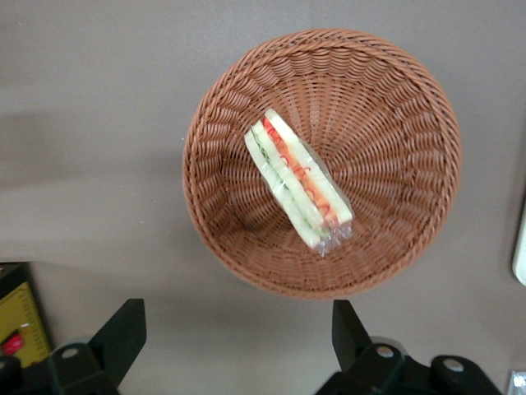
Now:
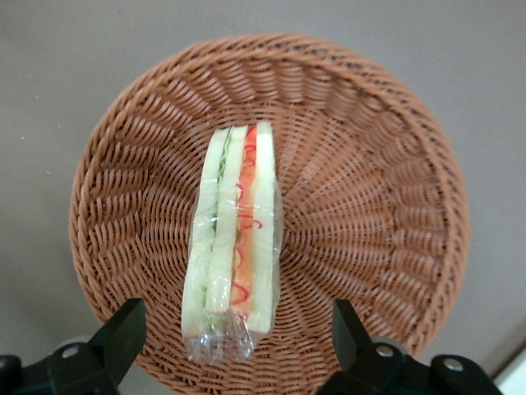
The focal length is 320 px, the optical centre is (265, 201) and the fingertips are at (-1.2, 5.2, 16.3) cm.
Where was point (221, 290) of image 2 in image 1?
[314, 212]
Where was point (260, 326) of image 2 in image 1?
[347, 216]
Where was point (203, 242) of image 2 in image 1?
[287, 199]
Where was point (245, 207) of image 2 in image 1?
[294, 165]
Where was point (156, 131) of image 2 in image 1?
[216, 143]
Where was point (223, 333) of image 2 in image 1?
[330, 232]
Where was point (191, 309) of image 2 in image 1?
[306, 233]
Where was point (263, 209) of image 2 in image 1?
[304, 159]
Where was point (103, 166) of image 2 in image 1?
[197, 181]
